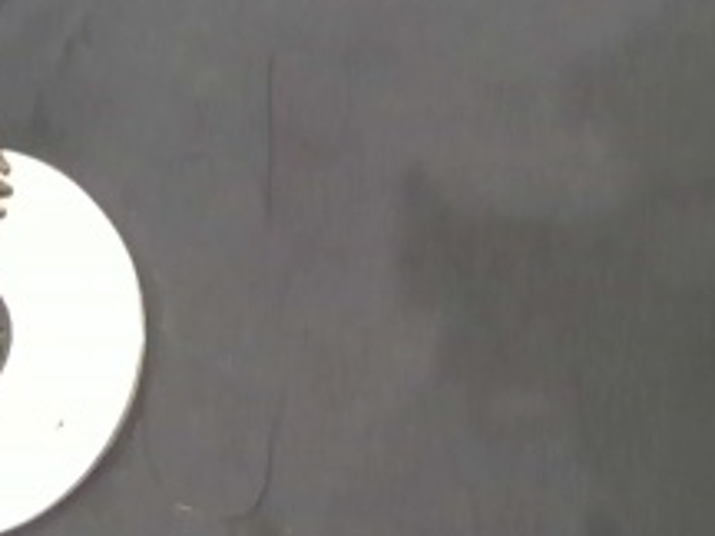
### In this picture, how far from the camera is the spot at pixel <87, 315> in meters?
0.36 m, roughly.

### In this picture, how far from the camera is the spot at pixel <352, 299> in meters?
0.36 m, roughly.

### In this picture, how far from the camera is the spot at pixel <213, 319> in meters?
0.36 m, roughly.

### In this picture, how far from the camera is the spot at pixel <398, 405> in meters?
0.35 m, roughly.

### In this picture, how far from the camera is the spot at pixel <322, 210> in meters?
0.37 m, roughly.

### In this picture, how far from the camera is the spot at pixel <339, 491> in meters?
0.35 m, roughly.

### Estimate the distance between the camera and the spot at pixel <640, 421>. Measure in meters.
Maybe 0.34 m.

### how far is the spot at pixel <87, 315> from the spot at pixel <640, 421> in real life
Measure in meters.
That's roughly 0.19 m.

